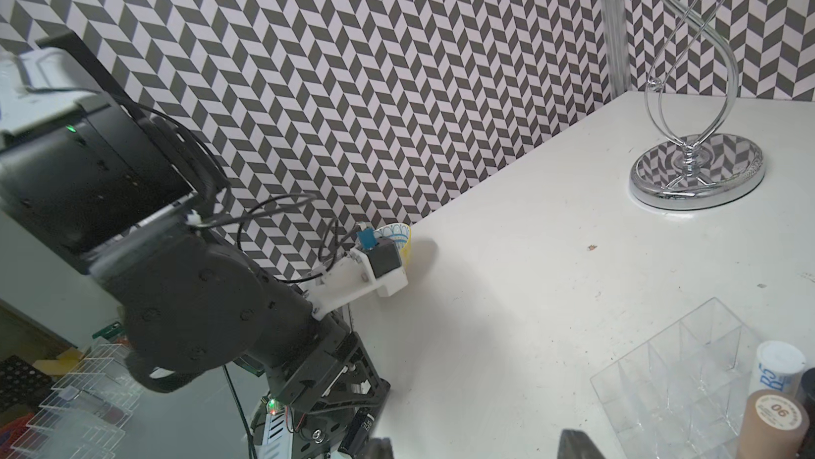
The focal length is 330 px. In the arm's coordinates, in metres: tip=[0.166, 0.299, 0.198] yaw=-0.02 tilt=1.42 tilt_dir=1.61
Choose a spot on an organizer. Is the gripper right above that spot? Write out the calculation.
Organizer: pixel (673, 393)
Going straight down, the gripper lands: below the picture
Gap right in the picture ≈ 0.109 m
Gap up in the picture ≈ 0.108 m
Picture right, in the arm's axes = (cos(yaw), sin(yaw)) = (cos(-0.02), sin(-0.02)) = (1.000, -0.020)
Picture up, in the arm's axes = (-sin(yaw), cos(yaw)) = (0.020, 1.000)
Move = gap right × picture right + gap up × picture up = 0.109 × (1.000, -0.020) + 0.108 × (0.020, 1.000) = (0.111, 0.106) m
New position = tip + move = (0.166, 0.299) + (0.111, 0.106) = (0.277, 0.405) m
Length of the move = √(0.111² + 0.106²) = 0.153 m
Lined up (within 0.02 m)? 0.153 ≥ 0.02, so no
